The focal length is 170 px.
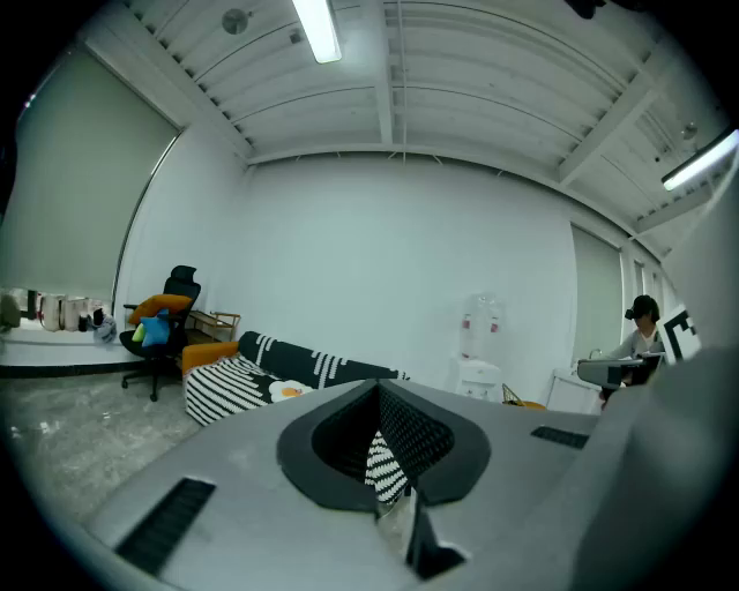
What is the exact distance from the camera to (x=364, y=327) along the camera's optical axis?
4.551 feet

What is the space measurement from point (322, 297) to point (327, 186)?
3.823ft

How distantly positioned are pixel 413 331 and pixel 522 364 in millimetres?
1012

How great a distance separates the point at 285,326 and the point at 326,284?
540 mm

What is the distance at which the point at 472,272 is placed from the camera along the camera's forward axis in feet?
4.35

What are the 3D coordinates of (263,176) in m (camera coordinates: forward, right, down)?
(1.793, -1.421, -1.554)

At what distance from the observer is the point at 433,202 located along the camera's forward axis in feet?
4.75

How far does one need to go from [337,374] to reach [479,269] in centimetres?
143.3

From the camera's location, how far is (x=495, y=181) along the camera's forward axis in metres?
1.39

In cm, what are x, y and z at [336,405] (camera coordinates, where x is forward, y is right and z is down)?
(7.6, -1.8, 5.4)

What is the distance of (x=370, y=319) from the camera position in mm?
1390

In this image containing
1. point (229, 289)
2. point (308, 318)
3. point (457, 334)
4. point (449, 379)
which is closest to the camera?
point (449, 379)

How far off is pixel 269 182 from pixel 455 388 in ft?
9.22

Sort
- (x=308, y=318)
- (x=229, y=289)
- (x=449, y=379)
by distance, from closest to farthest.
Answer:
(x=449, y=379), (x=308, y=318), (x=229, y=289)

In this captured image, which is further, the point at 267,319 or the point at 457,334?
the point at 267,319

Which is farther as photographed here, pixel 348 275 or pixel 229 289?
pixel 229 289

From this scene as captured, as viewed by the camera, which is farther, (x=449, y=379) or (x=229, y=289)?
(x=229, y=289)

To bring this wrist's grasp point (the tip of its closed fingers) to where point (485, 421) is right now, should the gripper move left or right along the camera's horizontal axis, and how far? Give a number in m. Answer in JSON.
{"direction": "right", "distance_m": 0.038}

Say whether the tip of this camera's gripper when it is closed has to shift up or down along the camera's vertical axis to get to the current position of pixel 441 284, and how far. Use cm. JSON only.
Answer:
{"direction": "up", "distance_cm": 13.9}

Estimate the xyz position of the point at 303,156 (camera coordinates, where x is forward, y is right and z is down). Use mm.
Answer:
(1742, -867, -1723)

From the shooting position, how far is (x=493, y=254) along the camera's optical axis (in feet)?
4.33

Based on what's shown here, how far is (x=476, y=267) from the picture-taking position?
4.356ft

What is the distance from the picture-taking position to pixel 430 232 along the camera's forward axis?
55.73 inches

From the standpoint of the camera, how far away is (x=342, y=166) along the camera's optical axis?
163.4cm

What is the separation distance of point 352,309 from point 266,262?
1.04 meters

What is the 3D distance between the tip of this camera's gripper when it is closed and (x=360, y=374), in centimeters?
128.9

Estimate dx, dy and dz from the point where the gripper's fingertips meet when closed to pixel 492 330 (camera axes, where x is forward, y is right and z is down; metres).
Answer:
(0.921, 0.794, 0.187)
